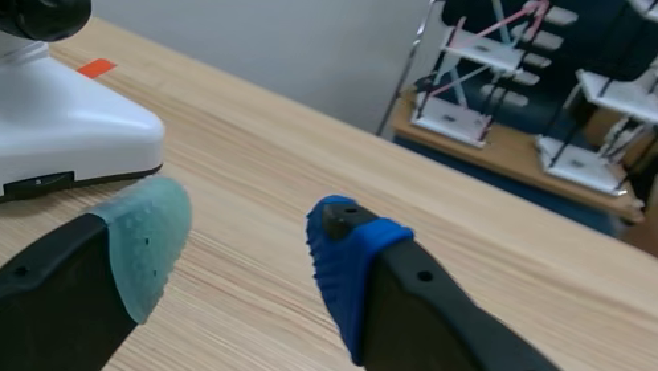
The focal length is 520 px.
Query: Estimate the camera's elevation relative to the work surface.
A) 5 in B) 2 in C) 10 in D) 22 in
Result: C)
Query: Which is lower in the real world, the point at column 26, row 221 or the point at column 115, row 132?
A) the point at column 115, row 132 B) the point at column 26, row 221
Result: B)
